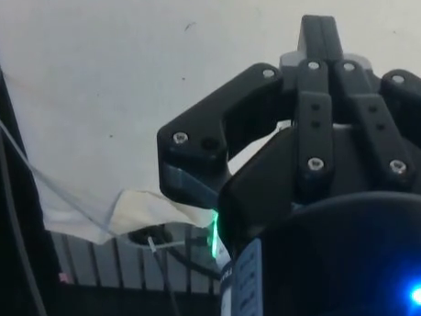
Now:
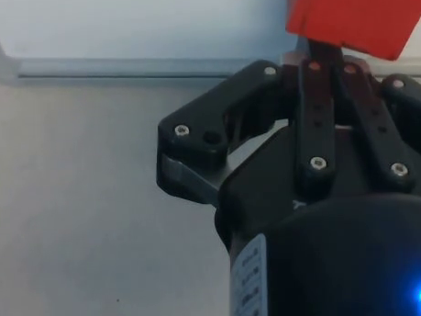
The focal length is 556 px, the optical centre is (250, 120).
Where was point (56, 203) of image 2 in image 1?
[64, 23]
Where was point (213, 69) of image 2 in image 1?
out of view
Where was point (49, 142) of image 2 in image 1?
out of view
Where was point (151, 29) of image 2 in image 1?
out of view
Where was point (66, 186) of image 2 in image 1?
[72, 12]
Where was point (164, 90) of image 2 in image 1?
out of view
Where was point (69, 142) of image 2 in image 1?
out of view
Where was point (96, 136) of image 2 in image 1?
out of view
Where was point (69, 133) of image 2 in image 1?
out of view
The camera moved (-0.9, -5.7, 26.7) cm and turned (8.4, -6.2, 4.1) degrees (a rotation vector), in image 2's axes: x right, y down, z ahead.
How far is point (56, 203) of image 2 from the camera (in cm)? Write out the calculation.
Same point in image 1: (64, 23)
Lens distortion: small
With the camera's turn undone = (64, 23) rotated by (-8.4, 6.2, -4.1) degrees = (127, 118)
Shift in y = 118 - 203 = -85 px
Pixels from centre = 118 - 120 = -2 px
Depth = (focal length · move down - pixels from centre · move ahead) / shift = (556 · (-5.7) - (-2) · 26.7) / (-85) = (-3169.2 - (-53.4)) / (-85) = -3115.8 / (-85) = 36.7 cm
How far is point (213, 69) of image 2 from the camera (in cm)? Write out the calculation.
Same point in image 1: out of view, so can't triangulate
Depth by eye ≈ 30.0 cm
